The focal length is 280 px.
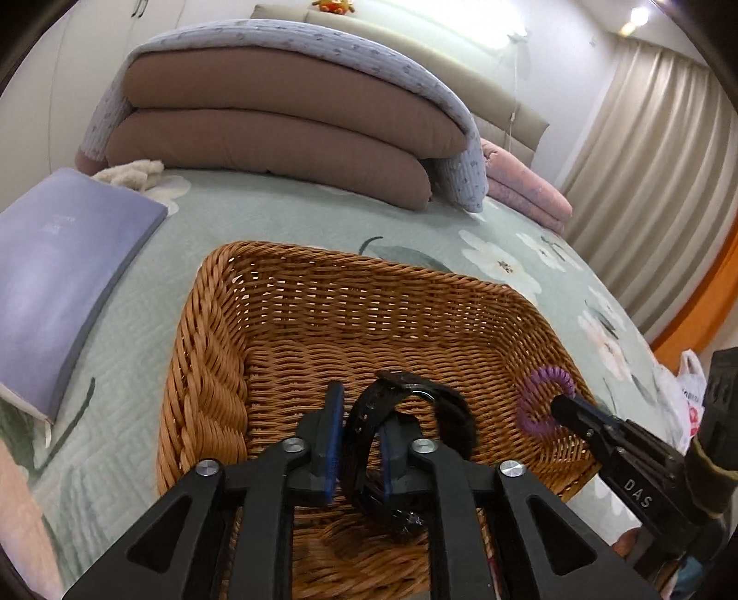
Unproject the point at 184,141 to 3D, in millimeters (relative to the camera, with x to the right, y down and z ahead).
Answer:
(-275, -267, 313)

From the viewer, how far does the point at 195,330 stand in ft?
0.363

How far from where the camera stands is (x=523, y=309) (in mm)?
248

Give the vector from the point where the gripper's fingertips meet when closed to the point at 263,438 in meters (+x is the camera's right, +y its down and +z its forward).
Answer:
(-0.054, 0.032, 0.008)

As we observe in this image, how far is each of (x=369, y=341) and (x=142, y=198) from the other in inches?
11.44

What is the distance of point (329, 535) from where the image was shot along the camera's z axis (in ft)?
0.357

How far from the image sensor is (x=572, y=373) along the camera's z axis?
19.6cm

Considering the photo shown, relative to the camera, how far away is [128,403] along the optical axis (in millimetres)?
123

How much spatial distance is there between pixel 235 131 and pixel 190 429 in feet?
1.408

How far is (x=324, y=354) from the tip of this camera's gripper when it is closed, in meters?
0.068

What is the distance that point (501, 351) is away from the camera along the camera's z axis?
0.846ft

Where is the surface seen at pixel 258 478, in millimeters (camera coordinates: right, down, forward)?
(-27, 42, 61)

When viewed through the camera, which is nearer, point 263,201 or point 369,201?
point 263,201

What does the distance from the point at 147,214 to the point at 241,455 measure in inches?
10.32

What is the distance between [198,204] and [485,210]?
79.4 cm

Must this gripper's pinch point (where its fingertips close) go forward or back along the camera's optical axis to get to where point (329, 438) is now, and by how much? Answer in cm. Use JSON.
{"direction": "back", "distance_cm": 5.0}

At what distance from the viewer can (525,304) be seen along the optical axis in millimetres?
248

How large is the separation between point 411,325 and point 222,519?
0.633 ft

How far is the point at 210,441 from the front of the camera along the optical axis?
0.304 ft

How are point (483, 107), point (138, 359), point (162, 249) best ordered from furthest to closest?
point (483, 107) → point (162, 249) → point (138, 359)

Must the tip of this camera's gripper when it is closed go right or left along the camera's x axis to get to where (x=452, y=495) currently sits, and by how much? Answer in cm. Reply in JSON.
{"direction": "right", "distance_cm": 2.2}

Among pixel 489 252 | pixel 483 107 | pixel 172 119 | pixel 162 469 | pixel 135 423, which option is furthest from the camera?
pixel 483 107

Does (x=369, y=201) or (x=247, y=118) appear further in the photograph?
(x=369, y=201)

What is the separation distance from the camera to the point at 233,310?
6.17 inches

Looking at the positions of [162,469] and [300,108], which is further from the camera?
[300,108]

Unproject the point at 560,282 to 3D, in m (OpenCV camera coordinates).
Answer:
(0.492, -0.084, 0.585)

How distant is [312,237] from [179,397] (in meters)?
0.260
